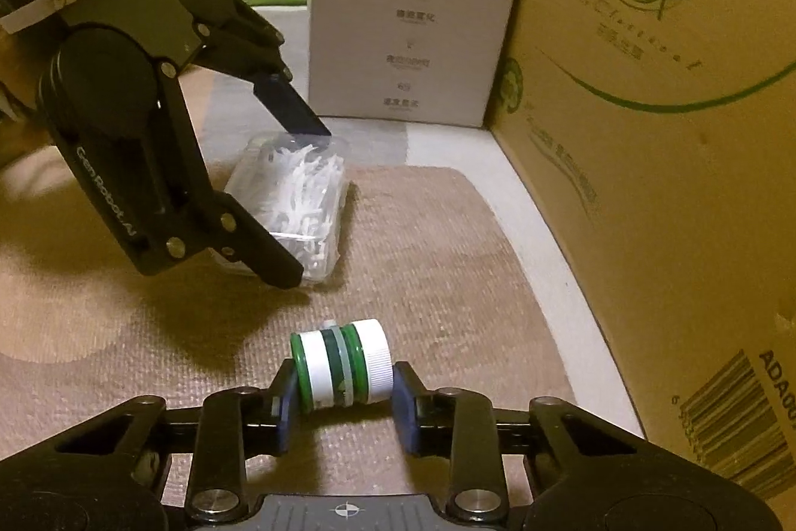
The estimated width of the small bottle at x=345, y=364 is 2.9 cm.
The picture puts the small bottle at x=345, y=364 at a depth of 13.3 cm.
